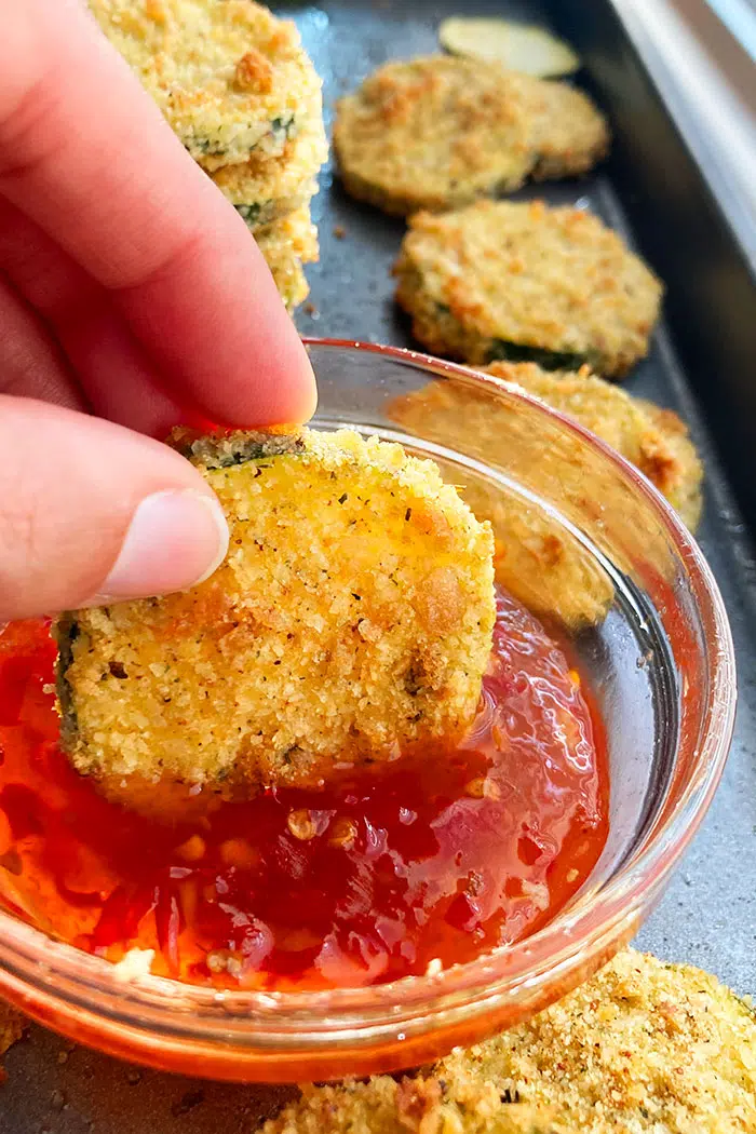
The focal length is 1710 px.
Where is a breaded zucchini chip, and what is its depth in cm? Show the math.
Location: (292, 624)
Endpoints: (70, 753), (475, 518)
Size in pixels = √((475 - 70)² + (753 - 518)²) = 468 px
Physical size ≈ 4.9 cm
Distance = focal length · physical size / size in pixels = 1710 · 4.9 / 468 = 17.9 cm
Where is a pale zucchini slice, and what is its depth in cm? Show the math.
Location: (509, 45)
Endpoints: (439, 28), (579, 63)
Size in pixels = √((579 - 439)² + (63 - 28)²) = 144 px
Physical size ≈ 3.4 cm
Distance = focal length · physical size / size in pixels = 1710 · 3.4 / 144 = 40.4 cm
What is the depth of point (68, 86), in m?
0.173
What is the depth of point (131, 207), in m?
0.184
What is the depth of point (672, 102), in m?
0.334
